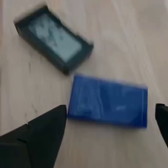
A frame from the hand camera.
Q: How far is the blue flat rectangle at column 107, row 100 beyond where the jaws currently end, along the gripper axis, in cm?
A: 1.1
